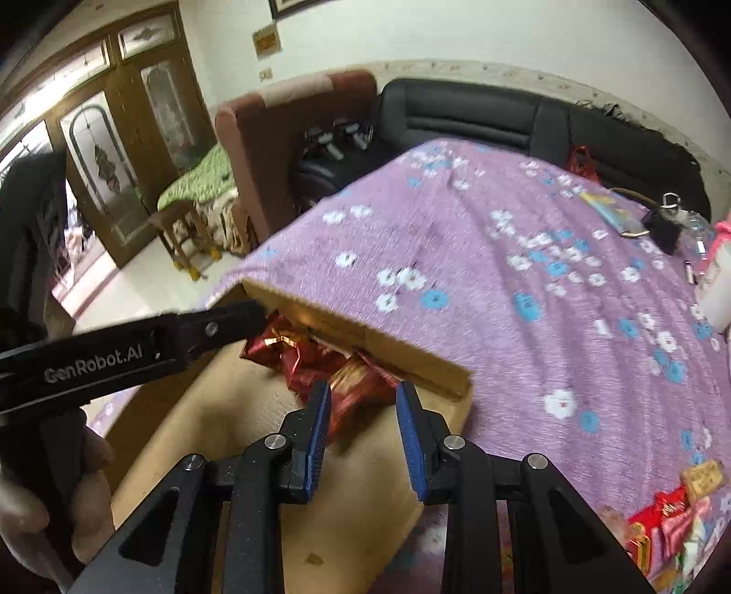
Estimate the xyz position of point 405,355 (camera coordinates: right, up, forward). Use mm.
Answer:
(27, -25, 169)

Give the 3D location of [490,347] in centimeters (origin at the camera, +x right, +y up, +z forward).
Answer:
(9.8, -2.4, 19.6)

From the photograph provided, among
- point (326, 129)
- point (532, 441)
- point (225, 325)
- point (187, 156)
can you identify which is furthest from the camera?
point (187, 156)

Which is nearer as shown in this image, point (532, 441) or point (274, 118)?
point (532, 441)

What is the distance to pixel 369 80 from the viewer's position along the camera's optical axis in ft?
4.00

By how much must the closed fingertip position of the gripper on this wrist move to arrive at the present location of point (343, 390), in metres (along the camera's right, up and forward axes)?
(-0.011, -0.008, 0.033)

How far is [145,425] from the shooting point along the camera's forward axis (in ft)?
0.56

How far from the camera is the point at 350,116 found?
1221 mm

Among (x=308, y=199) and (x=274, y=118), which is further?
(x=308, y=199)

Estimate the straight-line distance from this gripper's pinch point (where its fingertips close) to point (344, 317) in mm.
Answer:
66

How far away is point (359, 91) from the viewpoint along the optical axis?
1.19 meters

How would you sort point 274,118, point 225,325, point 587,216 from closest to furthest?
point 225,325 → point 587,216 → point 274,118

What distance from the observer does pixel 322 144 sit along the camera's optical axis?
104.0 cm

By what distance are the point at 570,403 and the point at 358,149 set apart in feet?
4.32

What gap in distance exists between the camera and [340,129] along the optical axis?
1.12m

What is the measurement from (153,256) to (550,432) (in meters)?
2.81

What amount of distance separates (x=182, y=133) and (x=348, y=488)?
10.784ft

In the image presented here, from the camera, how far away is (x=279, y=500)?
0.06m

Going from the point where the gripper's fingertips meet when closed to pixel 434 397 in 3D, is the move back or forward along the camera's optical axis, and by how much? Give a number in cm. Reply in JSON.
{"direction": "forward", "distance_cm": 4.7}

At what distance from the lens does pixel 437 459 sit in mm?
73

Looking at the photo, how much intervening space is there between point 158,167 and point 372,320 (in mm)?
3069

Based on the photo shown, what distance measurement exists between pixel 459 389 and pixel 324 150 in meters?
1.21

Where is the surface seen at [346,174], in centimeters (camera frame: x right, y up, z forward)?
(-6.1, 59.7, 108.5)

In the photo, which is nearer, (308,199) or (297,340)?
(297,340)

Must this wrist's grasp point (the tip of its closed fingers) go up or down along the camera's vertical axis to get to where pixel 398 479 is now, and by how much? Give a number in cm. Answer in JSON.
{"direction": "down", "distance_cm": 6.2}

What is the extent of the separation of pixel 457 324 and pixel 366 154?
1.21m

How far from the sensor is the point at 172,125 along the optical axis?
6.090ft
